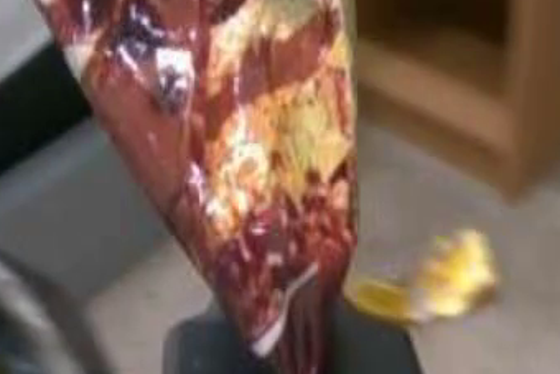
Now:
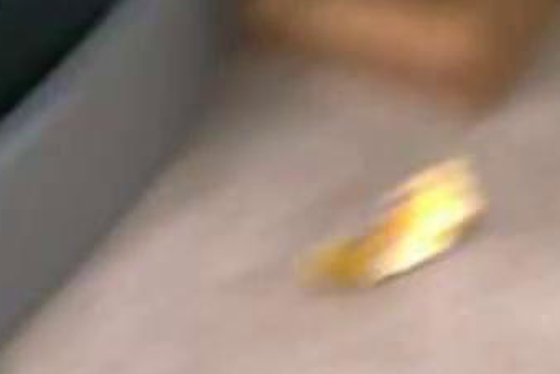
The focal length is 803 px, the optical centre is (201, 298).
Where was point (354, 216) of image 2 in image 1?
[395, 264]
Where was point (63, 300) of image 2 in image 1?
[123, 289]
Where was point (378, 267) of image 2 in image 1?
[414, 311]
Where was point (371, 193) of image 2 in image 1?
[413, 246]
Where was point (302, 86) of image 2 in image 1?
[359, 137]
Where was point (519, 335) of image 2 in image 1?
out of view
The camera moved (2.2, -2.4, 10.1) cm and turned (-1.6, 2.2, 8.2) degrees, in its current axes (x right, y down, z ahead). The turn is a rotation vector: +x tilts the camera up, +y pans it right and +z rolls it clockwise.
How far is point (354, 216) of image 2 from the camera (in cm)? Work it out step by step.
Match in image 1: (395, 264)
Lens distortion: small, but non-square pixels can throw off triangulation
Depth ≈ 105.3 cm
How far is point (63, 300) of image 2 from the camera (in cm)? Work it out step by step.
Match in image 1: (123, 289)
Lens distortion: small
With the camera's turn undone = (123, 289) rotated by (1.6, -2.2, -8.2) degrees = (90, 280)
Disparity in x = 90 − 63 = 27 px
Pixels from centre = 90 − 201 = -111 px
Depth = (focal length × move right − pixels from centre × move ahead) / disparity = (803 × 2.2 − (-111) × 10.1) / 27 = (1766.6 − (-1121.1)) / 27 = 2887.7 / 27 = 107.0 cm
